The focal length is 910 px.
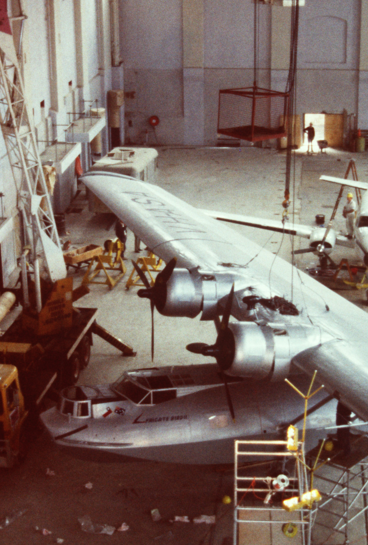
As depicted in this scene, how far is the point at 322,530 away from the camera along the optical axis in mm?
16160

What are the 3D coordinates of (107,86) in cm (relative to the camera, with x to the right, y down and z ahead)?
(-354, -866, 4217)

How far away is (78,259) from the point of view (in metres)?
27.7

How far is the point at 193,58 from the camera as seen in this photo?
43.2 meters

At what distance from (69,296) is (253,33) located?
23815mm

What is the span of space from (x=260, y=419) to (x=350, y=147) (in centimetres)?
2862

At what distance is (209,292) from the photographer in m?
17.1

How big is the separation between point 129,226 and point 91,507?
288 inches

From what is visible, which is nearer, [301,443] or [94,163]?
[301,443]

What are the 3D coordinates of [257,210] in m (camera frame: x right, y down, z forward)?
(2.75, -2.32, 33.68)

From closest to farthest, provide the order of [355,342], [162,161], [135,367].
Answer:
[355,342] < [135,367] < [162,161]

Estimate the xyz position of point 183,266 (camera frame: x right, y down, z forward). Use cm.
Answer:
(-2, -14, 1896)

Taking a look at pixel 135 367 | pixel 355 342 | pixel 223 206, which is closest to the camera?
pixel 355 342

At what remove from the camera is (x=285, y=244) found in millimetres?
29963

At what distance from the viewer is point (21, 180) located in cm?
2492

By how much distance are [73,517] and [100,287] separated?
38.0ft

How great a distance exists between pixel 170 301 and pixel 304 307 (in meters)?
2.60

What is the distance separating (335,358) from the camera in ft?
50.1

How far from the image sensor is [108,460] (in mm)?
17013

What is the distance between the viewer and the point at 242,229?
31.5 metres

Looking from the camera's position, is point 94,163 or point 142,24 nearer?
point 94,163

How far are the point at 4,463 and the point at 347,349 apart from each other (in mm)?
6859

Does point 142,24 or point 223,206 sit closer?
point 223,206
